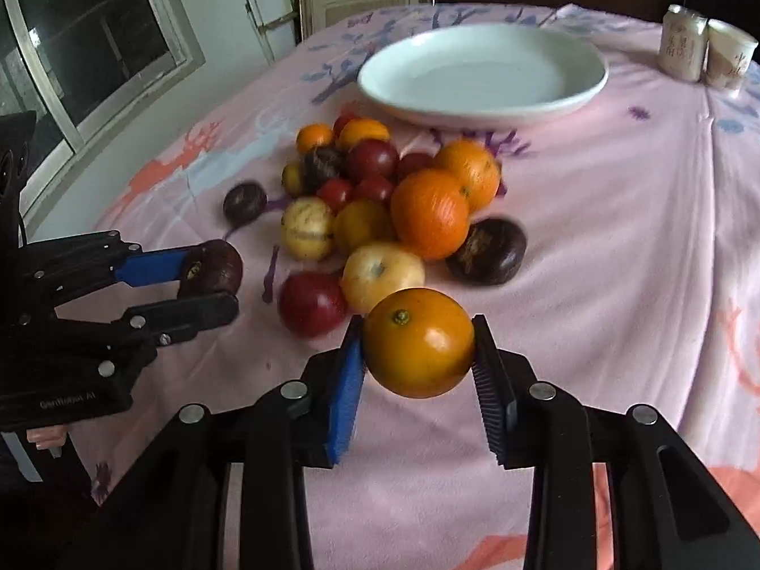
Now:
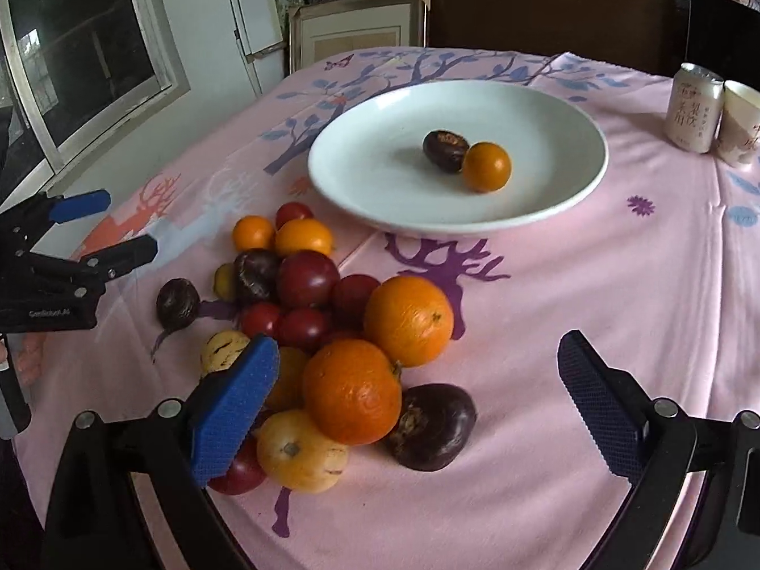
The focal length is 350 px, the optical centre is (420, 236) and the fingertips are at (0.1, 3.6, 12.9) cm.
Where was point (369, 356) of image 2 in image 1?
[445, 179]
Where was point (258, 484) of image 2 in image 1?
[341, 319]
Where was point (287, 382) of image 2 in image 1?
[369, 222]
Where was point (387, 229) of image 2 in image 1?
[434, 123]
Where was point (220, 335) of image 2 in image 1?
[299, 203]
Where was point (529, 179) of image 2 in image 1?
[546, 87]
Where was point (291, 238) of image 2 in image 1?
[354, 132]
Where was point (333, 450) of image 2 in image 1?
[414, 266]
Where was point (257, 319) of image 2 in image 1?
[331, 191]
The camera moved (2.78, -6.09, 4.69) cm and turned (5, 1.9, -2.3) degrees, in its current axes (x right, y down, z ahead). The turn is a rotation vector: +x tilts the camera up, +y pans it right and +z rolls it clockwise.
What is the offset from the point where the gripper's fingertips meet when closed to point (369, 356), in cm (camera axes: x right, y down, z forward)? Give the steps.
Match in image 1: (445, 179)
Lens distortion: small
Corrected for the turn = (445, 179) rotated by (-5, -1.9, 2.3) degrees = (435, 211)
Disparity in y = 211 - 356 = -145 px
Pixels from centre = 211 - 236 = -25 px
Depth = (focal length * move down - pixels from centre * move ahead) / disparity = (350 * (-6.09) - (-25) * 4.69) / (-145) = (-2131.5 - (-117.25)) / (-145) = -2014.25 / (-145) = 13.9 cm
Right of the camera ~ -2.1 cm
Down from the camera ~ 5.0 cm
Offset = (right, down, depth) - fingertips = (-2.1, 5.0, 13.9) - (0.1, 3.6, 12.9) = (-2.2, 1.4, 1.0) cm
If I closed now, would that point be between the fingertips? maybe
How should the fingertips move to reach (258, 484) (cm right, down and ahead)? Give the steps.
Match in image 1: (341, 319)
Lens distortion: too large to triangulate
Depth by eye ~ 12.6 cm
Right of the camera ~ -7.9 cm
Down from the camera ~ 12.1 cm
Offset = (right, down, depth) - fingertips = (-7.9, 12.1, 12.6) - (0.1, 3.6, 12.9) = (-8.0, 8.5, -0.3) cm
If I closed now, would that point be between the fingertips? no
